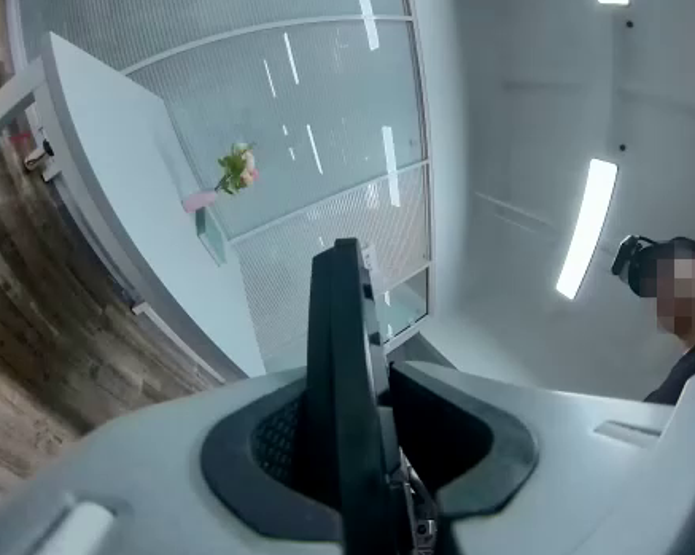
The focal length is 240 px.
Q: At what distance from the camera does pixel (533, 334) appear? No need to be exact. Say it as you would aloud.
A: two hundred seventy centimetres
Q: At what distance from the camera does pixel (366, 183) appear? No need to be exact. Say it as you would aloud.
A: one hundred sixty-nine centimetres
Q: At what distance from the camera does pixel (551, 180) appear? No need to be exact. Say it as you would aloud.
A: one hundred eighty centimetres
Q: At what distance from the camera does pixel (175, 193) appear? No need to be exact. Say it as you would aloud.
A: seventy-three centimetres
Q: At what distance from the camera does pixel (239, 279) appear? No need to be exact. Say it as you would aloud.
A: one hundred twenty-six centimetres
